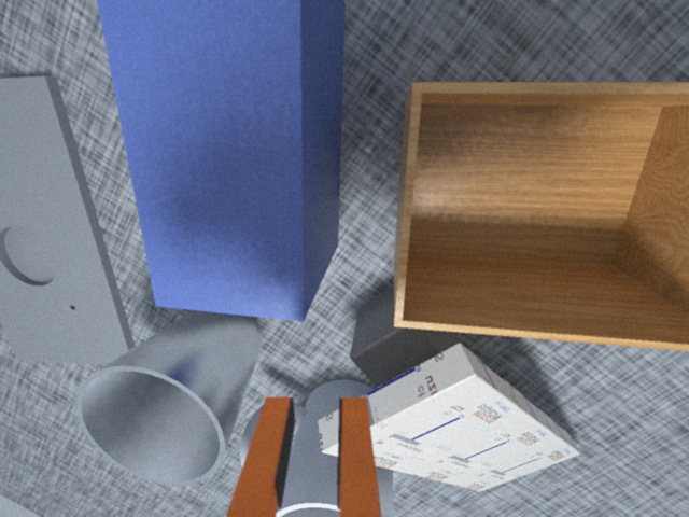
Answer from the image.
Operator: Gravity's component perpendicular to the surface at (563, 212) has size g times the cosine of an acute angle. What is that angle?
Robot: around 0°
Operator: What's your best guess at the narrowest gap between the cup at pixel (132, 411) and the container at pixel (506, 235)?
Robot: around 106mm
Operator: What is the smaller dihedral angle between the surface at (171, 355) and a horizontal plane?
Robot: around 82°
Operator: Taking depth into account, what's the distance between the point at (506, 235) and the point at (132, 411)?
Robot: around 261mm
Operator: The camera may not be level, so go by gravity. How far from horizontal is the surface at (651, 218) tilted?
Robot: around 90°
